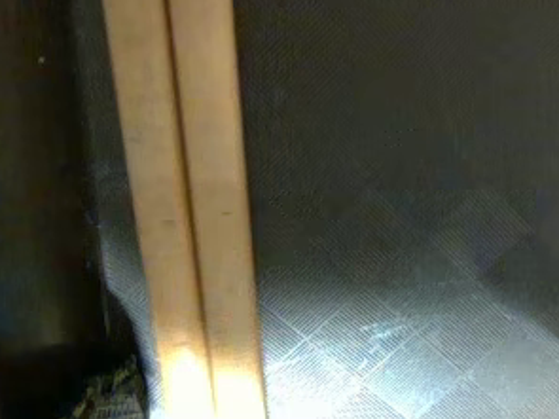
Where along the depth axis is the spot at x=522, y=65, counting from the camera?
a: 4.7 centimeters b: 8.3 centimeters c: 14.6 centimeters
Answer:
b: 8.3 centimeters
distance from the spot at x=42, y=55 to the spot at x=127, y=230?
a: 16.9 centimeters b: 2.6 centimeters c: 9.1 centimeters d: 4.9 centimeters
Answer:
b: 2.6 centimeters
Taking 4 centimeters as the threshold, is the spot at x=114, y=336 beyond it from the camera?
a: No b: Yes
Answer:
b: Yes
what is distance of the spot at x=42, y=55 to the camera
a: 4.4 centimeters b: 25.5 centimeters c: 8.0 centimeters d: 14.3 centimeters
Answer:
c: 8.0 centimeters
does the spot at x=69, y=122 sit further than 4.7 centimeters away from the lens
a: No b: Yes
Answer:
b: Yes
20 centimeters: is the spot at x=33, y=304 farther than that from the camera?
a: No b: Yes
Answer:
a: No
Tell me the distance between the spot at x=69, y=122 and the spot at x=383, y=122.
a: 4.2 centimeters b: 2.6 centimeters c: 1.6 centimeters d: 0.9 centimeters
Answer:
a: 4.2 centimeters
